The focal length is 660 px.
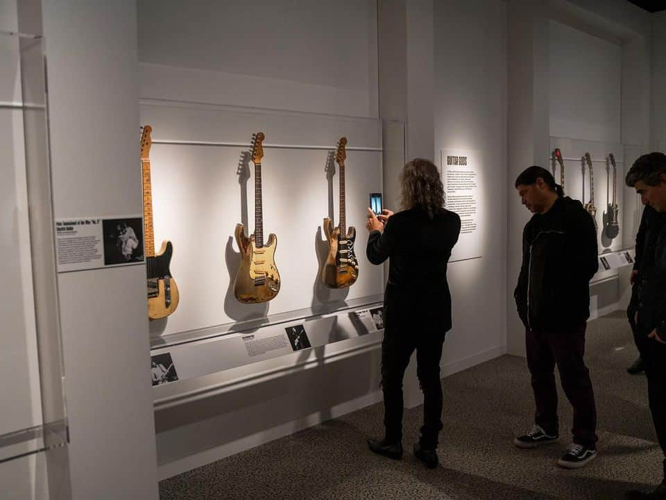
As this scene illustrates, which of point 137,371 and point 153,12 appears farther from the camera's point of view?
point 153,12

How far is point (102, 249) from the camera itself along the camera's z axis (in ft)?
8.37

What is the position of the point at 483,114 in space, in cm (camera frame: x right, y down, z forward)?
(125, -113, 552)

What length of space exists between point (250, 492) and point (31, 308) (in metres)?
1.45

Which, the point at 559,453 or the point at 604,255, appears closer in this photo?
the point at 559,453

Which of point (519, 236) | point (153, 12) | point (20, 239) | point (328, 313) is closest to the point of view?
point (20, 239)

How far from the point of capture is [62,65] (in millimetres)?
2391

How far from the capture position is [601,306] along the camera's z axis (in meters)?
7.63

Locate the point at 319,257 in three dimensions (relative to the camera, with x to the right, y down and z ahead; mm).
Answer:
(-83, 45, 4055)

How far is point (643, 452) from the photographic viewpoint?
3.59 meters

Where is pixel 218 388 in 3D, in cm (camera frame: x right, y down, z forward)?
(-63, 75, 361)

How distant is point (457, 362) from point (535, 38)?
110 inches

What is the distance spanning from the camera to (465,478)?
11.0 ft

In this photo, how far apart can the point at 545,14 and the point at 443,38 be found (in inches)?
48.7

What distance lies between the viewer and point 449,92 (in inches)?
204

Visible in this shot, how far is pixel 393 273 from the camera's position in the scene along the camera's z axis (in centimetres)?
328

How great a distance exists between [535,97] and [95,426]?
14.6ft

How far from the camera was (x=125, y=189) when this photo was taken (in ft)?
8.54

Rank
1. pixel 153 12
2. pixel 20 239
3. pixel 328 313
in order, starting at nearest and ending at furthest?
pixel 20 239 → pixel 153 12 → pixel 328 313

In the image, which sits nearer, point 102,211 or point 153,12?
point 102,211

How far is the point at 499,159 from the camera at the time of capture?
574cm

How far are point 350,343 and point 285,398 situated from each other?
0.61 metres

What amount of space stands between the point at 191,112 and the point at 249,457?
73.9 inches
